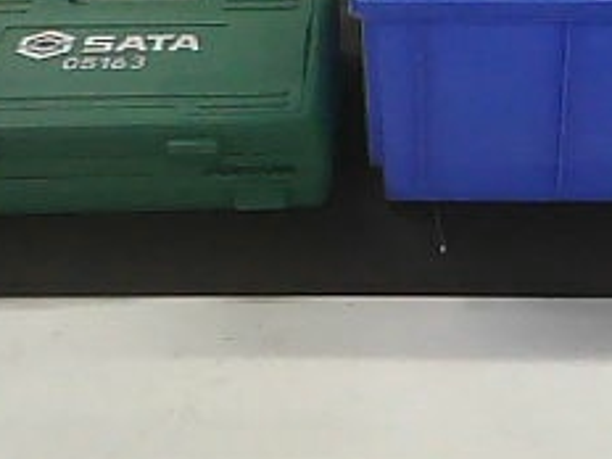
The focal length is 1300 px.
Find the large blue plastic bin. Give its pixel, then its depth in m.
(579, 22), 0.864 m
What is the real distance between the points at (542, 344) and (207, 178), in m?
0.261
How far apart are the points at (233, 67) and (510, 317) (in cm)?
28.2
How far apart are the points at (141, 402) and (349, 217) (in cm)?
20.2
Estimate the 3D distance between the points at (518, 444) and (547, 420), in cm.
2.7
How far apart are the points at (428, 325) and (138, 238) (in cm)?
21.8
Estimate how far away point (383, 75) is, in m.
0.902
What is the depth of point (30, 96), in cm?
94.9
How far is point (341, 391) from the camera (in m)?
0.835
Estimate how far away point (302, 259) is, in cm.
92.3
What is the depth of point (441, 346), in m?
0.874
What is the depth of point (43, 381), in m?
0.846
